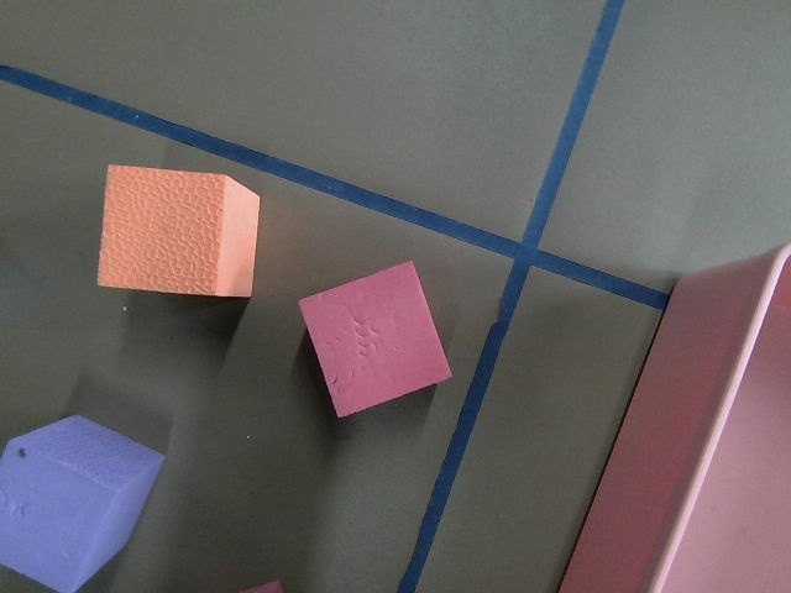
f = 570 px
**If the picture loses rows of pixels from its top, does the magenta cube near x=372, y=330 outlast the orange cube near x=179, y=229?**
Yes

**To check whether a tray fits between them, you run a ruler from the magenta cube near x=372, y=330 toward the orange cube near x=179, y=229. Which way in the picture does it point, right or left?**
Left

**To list the magenta cube near x=372, y=330 after the orange cube near x=179, y=229 when naming things across the image from one edge to the other, which edge, right or left, do you begin at?**
Left

